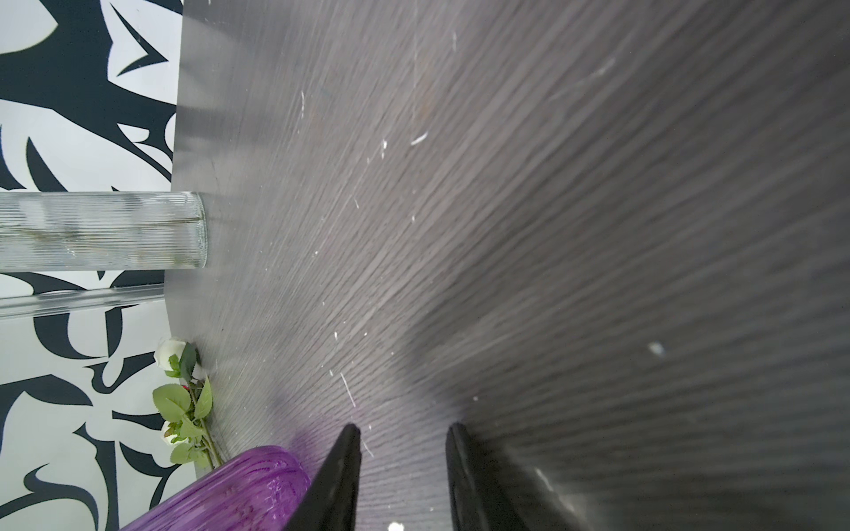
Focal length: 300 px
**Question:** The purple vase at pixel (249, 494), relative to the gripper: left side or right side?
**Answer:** Left.

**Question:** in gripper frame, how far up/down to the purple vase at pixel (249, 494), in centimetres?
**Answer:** Down 9.4 cm.

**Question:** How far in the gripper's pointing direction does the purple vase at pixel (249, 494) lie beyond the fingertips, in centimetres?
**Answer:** 3.4 cm.

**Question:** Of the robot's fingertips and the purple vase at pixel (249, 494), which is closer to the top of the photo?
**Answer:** The robot's fingertips.

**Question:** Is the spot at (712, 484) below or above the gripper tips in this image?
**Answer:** Below.

